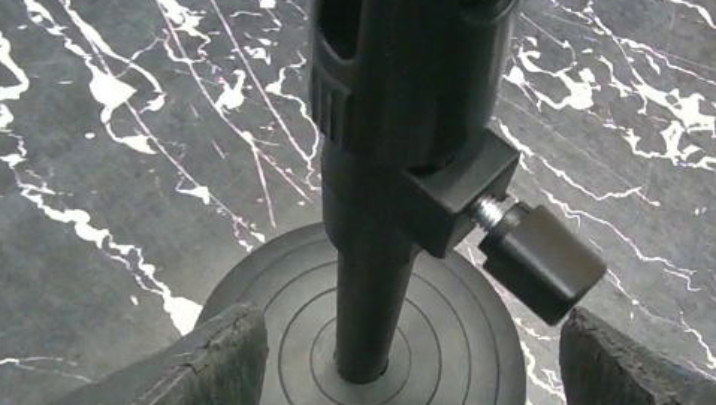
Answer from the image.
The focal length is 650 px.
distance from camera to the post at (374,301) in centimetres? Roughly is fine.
15 centimeters

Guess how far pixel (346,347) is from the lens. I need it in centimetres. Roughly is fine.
19 centimeters

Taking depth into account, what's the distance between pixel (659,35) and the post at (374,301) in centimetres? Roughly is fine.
24 centimeters

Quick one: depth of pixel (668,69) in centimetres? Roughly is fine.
30 centimeters

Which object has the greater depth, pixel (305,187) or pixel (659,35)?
pixel (659,35)

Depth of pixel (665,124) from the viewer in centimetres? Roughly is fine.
28 centimeters

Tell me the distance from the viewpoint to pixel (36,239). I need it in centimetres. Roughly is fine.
24 centimeters

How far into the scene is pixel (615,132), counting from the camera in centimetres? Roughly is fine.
28 centimeters

